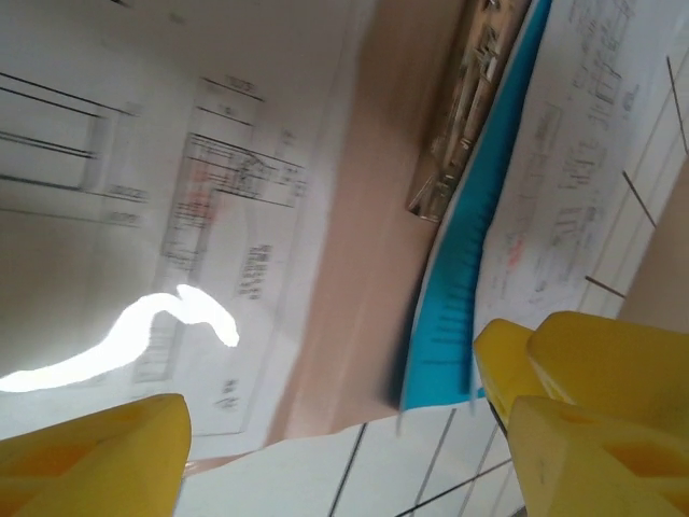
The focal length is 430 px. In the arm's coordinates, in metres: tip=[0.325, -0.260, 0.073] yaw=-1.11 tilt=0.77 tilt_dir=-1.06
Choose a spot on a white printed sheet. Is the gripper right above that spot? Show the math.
White printed sheet: at (215, 194)
Going straight down, the gripper lands at: (213, 313)
Offset right in the picture ≈ 0.006 m
Offset up in the picture ≈ 0.037 m
Picture right, in the arm's axes = (cos(yaw), sin(yaw)) = (cos(-1.11), sin(-1.11)) = (0.445, -0.896)
Picture up, in the arm's axes = (-sin(yaw), cos(yaw)) = (0.896, 0.445)
Move = offset right * picture right + offset up * picture up = 0.006 * (0.445, -0.896) + 0.037 * (0.896, 0.445) = (0.036, 0.011) m
Goal = tip + move = (0.325, -0.260) + (0.036, 0.011) = (0.361, -0.249) m
Length of the move = sqrt(0.036^2 + 0.011^2) = 0.038 m
Lined up (within 0.02 m)? 0.038 >= 0.02, so no
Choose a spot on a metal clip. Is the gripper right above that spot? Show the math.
Metal clip: at (463, 119)
Going straight down, the gripper lands at: (213, 313)
Offset right in the picture ≈ 0.124 m
Offset up in the picture ≈ 0.049 m
Picture right, in the arm's axes = (cos(yaw), sin(yaw)) = (cos(-1.11), sin(-1.11)) = (0.445, -0.896)
Picture up, in the arm's axes = (-sin(yaw), cos(yaw)) = (0.896, 0.445)
Move = offset right * picture right + offset up * picture up = 0.124 * (0.445, -0.896) + 0.049 * (0.896, 0.445) = (0.099, -0.089) m
Goal = tip + move = (0.325, -0.260) + (0.099, -0.089) = (0.424, -0.349) m
Length of the move = sqrt(0.099^2 + (-0.089)^2) = 0.133 m
Lined up (within 0.02 m)? 0.133 >= 0.02, so no
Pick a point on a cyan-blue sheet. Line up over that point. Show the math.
Cyan-blue sheet: at (458, 291)
Going straight down, the gripper lands at: (213, 313)
Offset right in the picture ≈ 0.134 m
Offset up in the picture ≈ -0.040 m, ignoring height (the point only appears above the landing spot because of the viewpoint)
Picture right, in the arm's axes = (cos(yaw), sin(yaw)) = (cos(-1.11), sin(-1.11)) = (0.445, -0.896)
Picture up, in the arm's axes = (-sin(yaw), cos(yaw)) = (0.896, 0.445)
Move = offset right * picture right + offset up * picture up = 0.134 * (0.445, -0.896) + (-0.040) * (0.896, 0.445) = (0.024, -0.138) m
Goal = tip + move = (0.325, -0.260) + (0.024, -0.138) = (0.349, -0.398) m
Length of the move = sqrt(0.024^2 + (-0.138)^2) = 0.140 m
Already lined up (within 0.02 m)? 0.140 >= 0.02, so no
